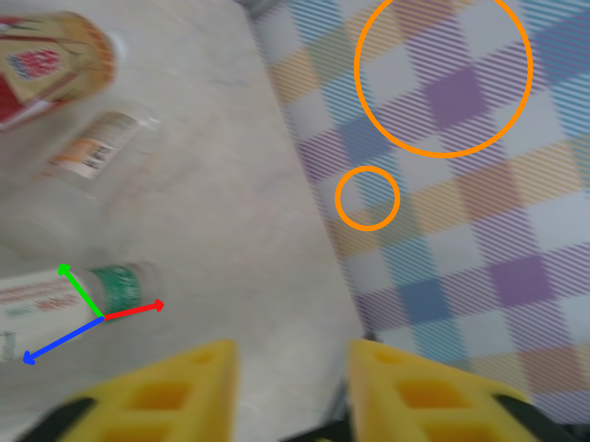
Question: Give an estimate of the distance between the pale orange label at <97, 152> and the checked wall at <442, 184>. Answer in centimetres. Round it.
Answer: 59 centimeters

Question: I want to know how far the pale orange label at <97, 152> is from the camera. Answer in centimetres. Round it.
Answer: 27 centimeters

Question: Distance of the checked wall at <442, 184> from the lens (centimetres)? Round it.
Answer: 67 centimeters

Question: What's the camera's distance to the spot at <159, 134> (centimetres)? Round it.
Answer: 34 centimeters

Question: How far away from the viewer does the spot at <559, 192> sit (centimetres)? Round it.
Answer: 59 centimeters

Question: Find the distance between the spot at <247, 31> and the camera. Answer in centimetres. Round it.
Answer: 69 centimeters

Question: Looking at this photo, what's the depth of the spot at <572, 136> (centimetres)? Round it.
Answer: 57 centimeters

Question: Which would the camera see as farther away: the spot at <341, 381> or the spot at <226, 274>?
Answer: The spot at <341, 381>

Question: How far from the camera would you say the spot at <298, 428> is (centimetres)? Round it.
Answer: 46 centimeters

